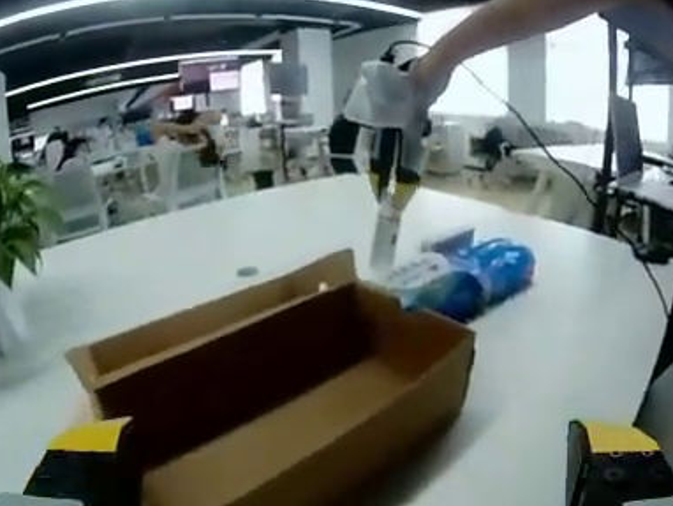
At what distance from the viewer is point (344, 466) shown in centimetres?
21.7

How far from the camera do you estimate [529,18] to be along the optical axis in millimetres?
286

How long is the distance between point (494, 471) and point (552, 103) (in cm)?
516.4

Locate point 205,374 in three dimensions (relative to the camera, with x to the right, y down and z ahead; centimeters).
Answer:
(-11.7, 10.6, 30.3)

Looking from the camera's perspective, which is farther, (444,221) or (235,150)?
(235,150)

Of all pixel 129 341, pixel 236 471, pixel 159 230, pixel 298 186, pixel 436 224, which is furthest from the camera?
pixel 298 186

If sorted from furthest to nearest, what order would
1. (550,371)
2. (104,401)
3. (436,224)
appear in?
(436,224) > (550,371) > (104,401)

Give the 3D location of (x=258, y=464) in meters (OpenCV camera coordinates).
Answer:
(-0.068, 0.179, 0.276)

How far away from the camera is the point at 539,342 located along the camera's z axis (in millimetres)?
403

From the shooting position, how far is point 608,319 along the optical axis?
16.72 inches

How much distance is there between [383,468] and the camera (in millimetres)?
255

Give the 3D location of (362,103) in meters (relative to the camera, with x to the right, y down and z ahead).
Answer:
(0.027, -0.166, 0.390)

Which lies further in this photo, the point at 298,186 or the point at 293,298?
the point at 298,186

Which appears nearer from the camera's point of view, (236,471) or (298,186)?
(236,471)

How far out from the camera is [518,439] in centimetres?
27.7

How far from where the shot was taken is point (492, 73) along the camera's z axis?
460.1 cm

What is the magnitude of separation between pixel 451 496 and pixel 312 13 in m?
6.715

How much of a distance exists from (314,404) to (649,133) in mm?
4766

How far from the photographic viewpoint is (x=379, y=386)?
361 millimetres

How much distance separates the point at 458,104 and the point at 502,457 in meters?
5.450

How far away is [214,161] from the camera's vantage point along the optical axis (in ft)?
7.586

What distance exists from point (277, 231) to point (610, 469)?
2.623 feet

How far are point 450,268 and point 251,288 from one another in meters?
0.263
